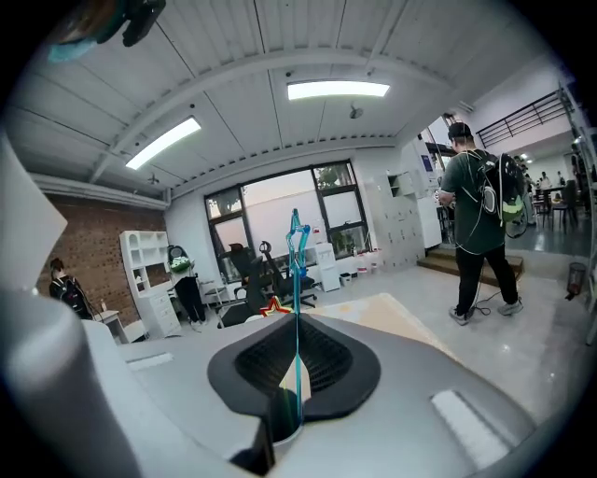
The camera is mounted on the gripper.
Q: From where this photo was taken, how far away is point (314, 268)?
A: 8.8ft
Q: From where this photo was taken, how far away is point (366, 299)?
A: 1.7ft
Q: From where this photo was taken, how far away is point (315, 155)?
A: 8.8ft
